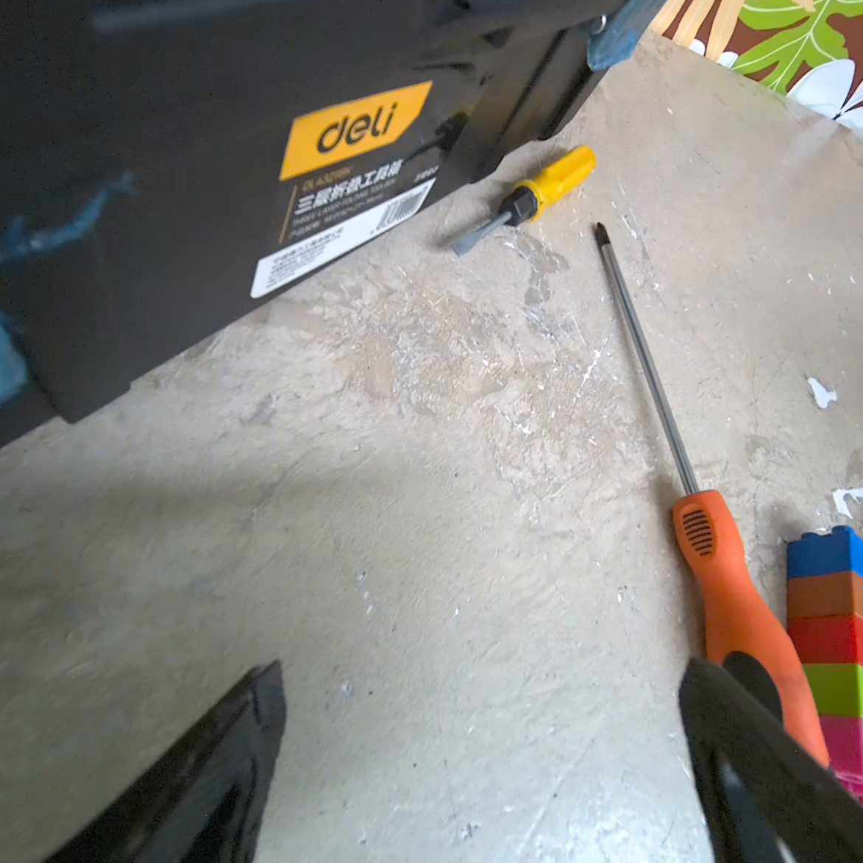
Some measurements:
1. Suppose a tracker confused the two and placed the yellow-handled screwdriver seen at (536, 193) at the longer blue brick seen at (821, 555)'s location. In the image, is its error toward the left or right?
right
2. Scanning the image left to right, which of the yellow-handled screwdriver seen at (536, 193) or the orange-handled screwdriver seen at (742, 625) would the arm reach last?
the orange-handled screwdriver
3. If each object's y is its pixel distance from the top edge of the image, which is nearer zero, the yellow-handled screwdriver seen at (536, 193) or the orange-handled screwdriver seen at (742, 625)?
the yellow-handled screwdriver
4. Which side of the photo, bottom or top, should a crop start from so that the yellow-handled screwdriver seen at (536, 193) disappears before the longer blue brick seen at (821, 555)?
top
